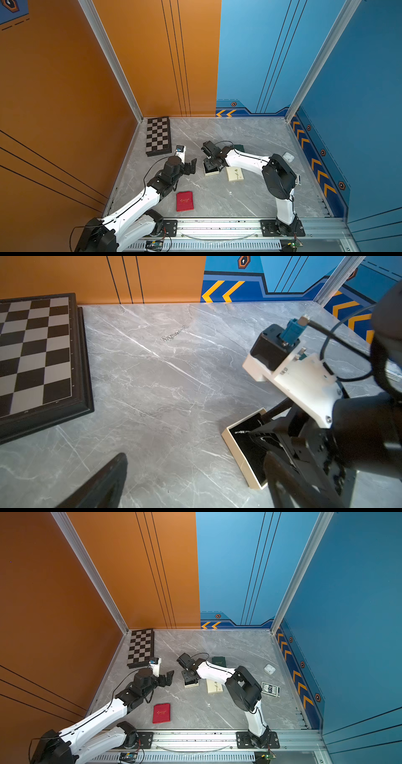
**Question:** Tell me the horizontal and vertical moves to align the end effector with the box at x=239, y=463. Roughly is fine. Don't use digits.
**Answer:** Right by seven centimetres / down by twelve centimetres

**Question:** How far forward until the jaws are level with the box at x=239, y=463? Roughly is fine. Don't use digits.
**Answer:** Eight centimetres

